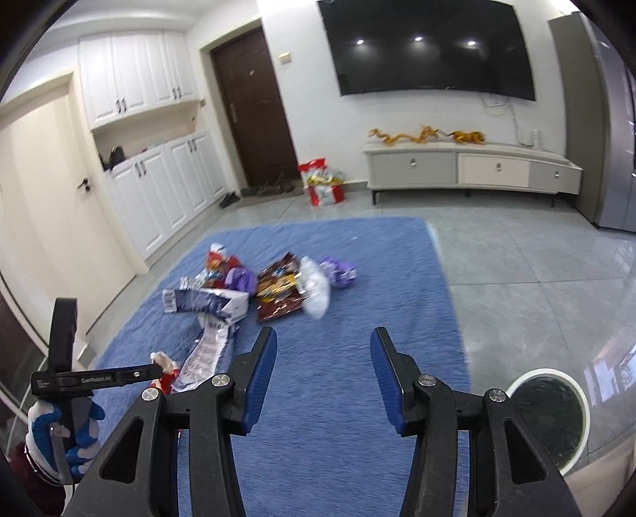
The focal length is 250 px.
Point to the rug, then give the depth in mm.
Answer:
[358,378], 232 mm

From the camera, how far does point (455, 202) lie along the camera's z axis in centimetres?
151.0

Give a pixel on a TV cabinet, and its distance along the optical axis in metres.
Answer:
(469,166), 1.331 metres

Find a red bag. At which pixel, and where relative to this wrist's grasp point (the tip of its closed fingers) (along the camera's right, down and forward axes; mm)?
[323, 183], offset (4, -698, 1649)

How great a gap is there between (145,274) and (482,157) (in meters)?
2.773

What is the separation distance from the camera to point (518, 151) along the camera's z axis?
1.156m

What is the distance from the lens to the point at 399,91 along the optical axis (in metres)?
1.360

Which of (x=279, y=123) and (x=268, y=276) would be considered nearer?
(x=268, y=276)

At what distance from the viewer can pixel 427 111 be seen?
1394mm

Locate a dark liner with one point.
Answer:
[550,414]

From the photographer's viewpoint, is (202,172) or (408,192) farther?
(202,172)

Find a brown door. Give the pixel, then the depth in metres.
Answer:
[254,107], 2.251 metres

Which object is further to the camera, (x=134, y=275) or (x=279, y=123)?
(x=279, y=123)

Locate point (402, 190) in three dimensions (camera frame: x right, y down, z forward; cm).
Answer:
(63.6, -64.1, 181.7)

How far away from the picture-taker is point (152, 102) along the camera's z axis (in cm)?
146.4

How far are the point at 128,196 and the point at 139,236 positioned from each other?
0.367 metres

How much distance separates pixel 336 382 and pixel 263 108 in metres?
2.858

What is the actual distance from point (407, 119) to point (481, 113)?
1.986ft

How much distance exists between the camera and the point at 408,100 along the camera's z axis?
138.4cm

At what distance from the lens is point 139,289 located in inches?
61.23

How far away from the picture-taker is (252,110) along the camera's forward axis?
2281 mm

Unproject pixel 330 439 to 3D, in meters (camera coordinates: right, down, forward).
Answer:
(0.007, 0.153, 0.185)
